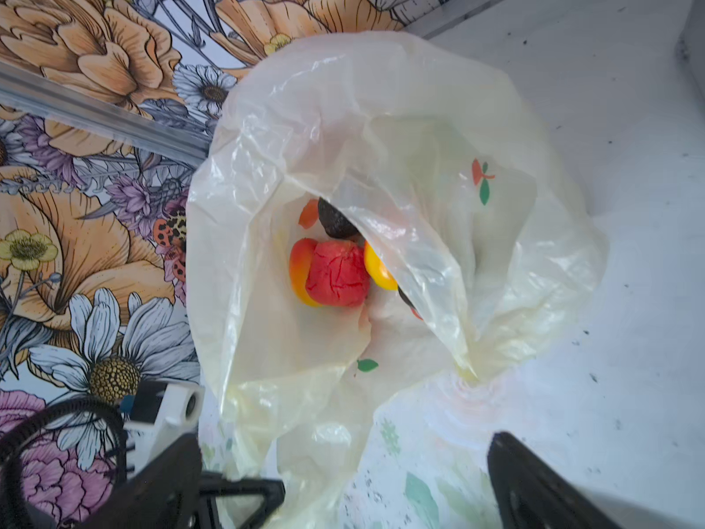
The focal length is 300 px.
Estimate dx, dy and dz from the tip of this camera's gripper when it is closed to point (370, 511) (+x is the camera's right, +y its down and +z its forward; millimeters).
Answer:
(24, 206, 232)

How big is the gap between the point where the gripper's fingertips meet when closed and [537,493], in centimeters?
5.3

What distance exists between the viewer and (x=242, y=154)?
208 mm

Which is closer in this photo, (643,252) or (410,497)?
(643,252)

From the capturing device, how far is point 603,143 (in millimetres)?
227

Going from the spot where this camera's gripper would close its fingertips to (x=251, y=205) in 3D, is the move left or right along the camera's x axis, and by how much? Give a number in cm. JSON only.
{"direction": "left", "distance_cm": 7.0}

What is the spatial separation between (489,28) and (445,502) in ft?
1.359

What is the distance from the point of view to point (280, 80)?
0.184 metres

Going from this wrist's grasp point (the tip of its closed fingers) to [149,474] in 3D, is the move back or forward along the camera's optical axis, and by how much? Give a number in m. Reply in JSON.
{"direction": "back", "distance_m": 0.021}

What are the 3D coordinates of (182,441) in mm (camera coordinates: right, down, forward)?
(-50, 48, 82)

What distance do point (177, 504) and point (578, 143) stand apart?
308 mm

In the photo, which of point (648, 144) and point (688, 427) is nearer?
point (688, 427)

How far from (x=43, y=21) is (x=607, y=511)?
28.33 inches

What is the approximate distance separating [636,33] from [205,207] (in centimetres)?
33.4

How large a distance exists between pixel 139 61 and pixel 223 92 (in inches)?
4.37

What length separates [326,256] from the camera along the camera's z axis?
304 mm

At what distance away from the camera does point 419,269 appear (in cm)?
15.9

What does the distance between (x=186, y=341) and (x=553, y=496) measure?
2.339 feet

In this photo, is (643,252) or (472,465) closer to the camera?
(643,252)

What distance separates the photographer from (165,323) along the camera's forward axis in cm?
60.4

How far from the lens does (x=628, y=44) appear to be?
22.4 cm

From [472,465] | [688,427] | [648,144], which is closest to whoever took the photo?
[688,427]

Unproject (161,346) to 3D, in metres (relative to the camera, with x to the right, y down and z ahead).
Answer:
(-0.397, 0.160, 0.595)

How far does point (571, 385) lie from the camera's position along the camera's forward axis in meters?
0.225

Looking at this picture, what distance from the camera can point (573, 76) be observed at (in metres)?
0.242

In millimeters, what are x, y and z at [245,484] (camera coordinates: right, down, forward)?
(-86, 164, 225)

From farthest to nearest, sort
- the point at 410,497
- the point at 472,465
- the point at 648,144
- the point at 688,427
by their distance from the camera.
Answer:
1. the point at 410,497
2. the point at 472,465
3. the point at 648,144
4. the point at 688,427
